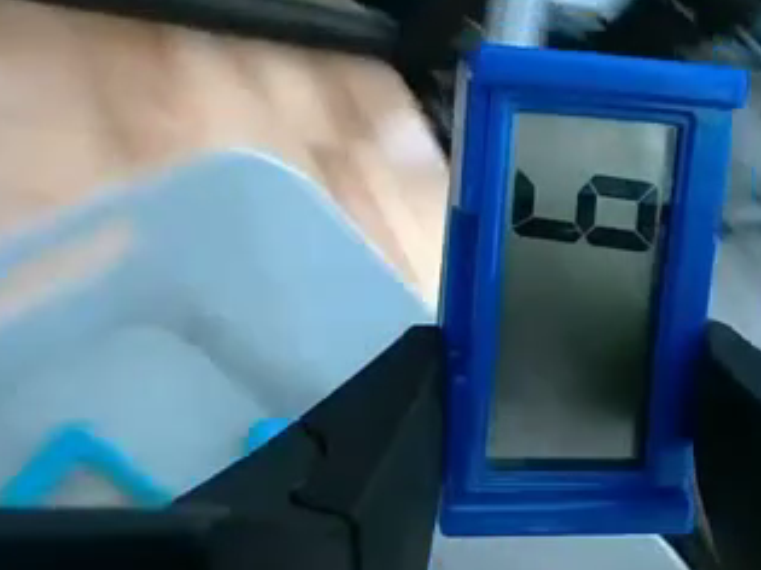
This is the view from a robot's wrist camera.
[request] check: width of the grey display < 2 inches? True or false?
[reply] True
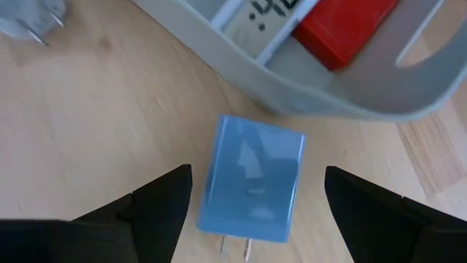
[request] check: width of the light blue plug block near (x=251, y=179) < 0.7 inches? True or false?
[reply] False
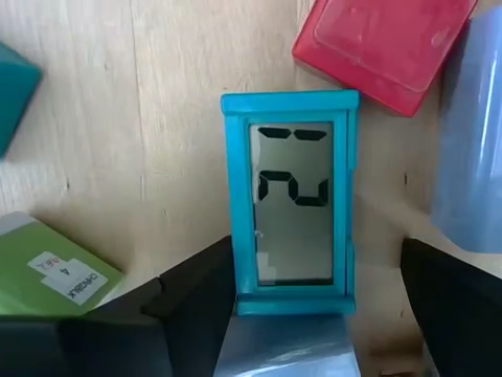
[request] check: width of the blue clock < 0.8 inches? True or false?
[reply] False
